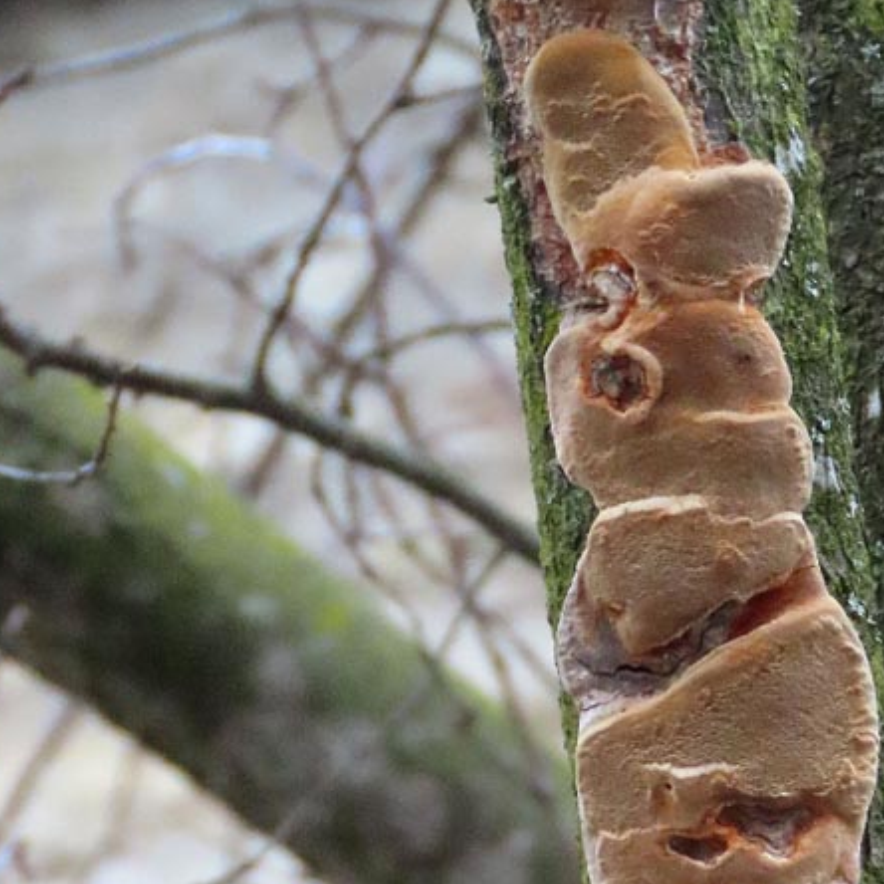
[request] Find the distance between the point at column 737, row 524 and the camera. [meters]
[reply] about 0.559 m
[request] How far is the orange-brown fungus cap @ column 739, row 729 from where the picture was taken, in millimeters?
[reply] about 556 mm
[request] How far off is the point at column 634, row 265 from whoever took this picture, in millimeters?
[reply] about 570 mm
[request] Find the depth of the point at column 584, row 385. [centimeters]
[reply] about 56.9 cm
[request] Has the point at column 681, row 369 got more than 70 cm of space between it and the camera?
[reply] no
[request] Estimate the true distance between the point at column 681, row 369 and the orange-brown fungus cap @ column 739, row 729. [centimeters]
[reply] about 6.0 cm
